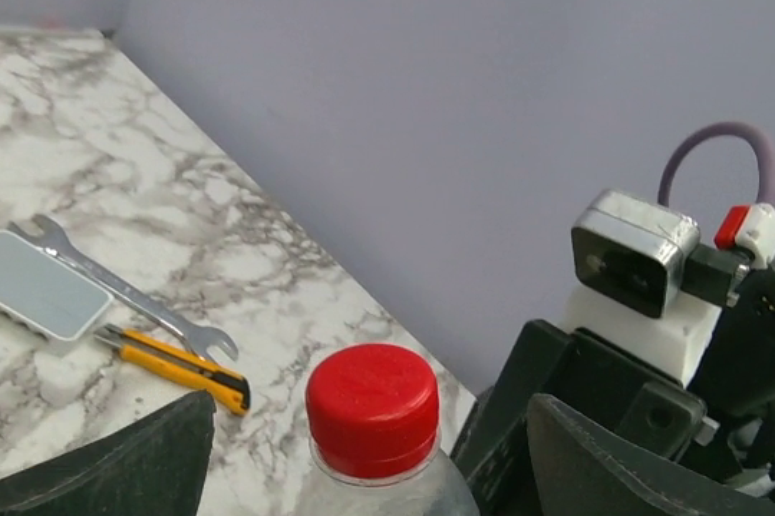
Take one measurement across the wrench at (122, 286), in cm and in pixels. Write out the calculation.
Actual size ≈ 20.5 cm
Edges: (40, 232), (234, 359)
Size in the image = sqrt((234 - 40)^2 + (359 - 232)^2) = 232 px
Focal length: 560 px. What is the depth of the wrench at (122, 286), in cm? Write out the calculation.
Depth = focal length * actual size / size in the image = 560 * 20.5 / 232 = 49.5 cm
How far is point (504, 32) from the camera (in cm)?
62.2
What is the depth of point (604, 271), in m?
0.218
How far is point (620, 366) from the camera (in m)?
0.223
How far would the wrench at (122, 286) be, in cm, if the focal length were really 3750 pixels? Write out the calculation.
Depth = focal length * actual size / size in the image = 3750 * 20.5 / 232 = 331.4 cm
